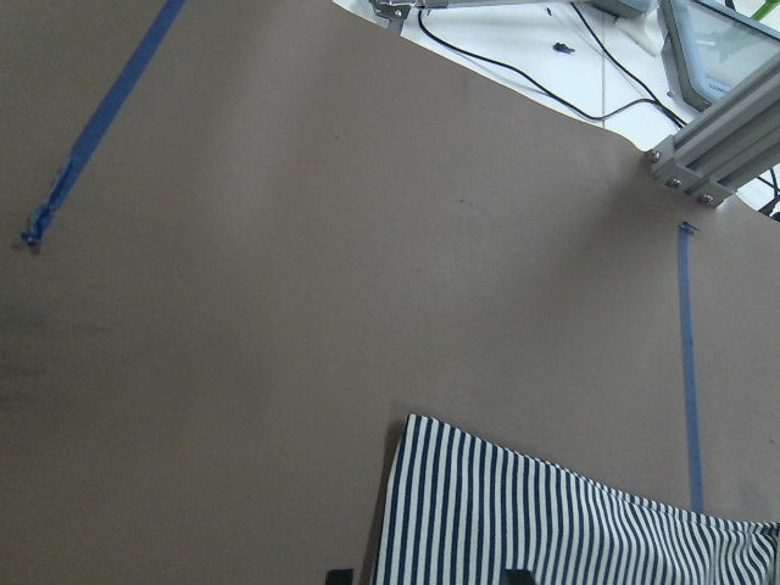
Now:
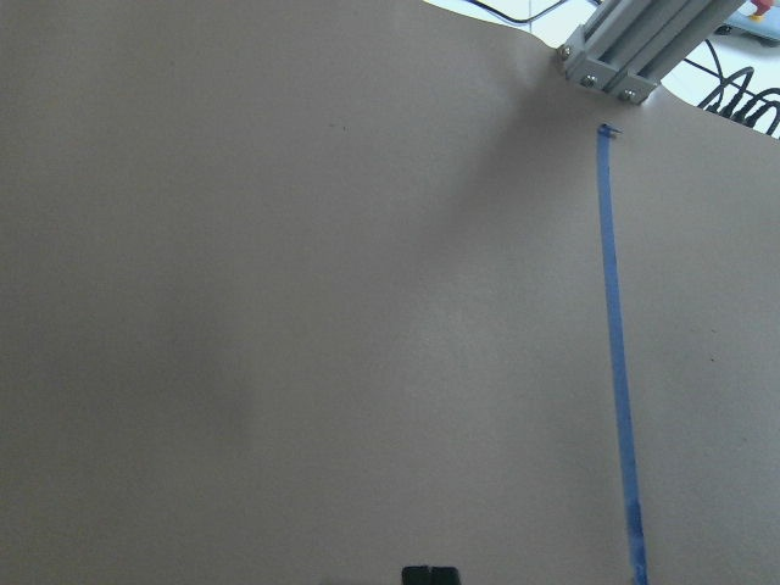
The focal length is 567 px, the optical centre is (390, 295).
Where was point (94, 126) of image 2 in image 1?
[279, 181]
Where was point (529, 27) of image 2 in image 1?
[603, 124]
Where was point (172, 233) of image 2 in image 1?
[335, 277]
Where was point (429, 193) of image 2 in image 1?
[538, 265]
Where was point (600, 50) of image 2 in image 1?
[689, 159]
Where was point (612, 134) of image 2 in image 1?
[691, 231]
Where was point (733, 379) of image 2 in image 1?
out of view
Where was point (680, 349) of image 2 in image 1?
[746, 429]
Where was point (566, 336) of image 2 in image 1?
[649, 405]
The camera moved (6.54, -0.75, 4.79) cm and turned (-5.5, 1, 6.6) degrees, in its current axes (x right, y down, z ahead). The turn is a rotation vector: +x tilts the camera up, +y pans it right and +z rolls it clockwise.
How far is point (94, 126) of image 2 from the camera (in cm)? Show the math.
Match in image 1: (279, 181)
Lens distortion: small
Corrected for the turn = (279, 181) rotated by (5.5, -1, -6.6) degrees = (250, 137)
Disparity in x = 250 - 94 = 156 px
Pixels from centre = 250 - 390 = -140 px
Depth = (focal length * move right - pixels from centre * move ahead) / disparity = (567 * 6.54 - (-140) * 4.79) / 156 = (3708.18 - (-670.6)) / 156 = 4378.78 / 156 = 28.1 cm
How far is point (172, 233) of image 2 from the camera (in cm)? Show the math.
Match in image 1: (335, 277)
Lens distortion: small
Corrected for the turn = (335, 277) rotated by (5.5, -1, -6.6) degrees = (320, 229)
Disparity in x = 320 - 172 = 148 px
Pixels from centre = 320 - 390 = -70 px
Depth = (focal length * move right - pixels from centre * move ahead) / disparity = (567 * 6.54 - (-70) * 4.79) / 148 = (3708.18 - (-335.3)) / 148 = 4043.48 / 148 = 27.3 cm
